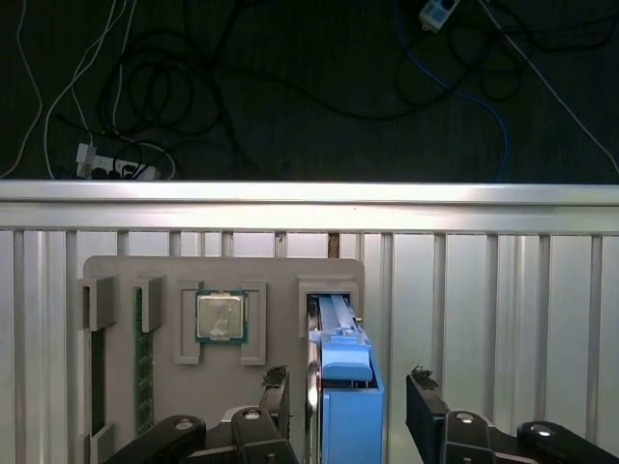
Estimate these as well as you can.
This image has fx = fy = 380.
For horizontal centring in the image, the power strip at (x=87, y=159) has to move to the right.
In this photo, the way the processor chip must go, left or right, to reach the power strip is left.
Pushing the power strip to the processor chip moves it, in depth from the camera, closer
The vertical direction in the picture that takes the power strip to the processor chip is down.
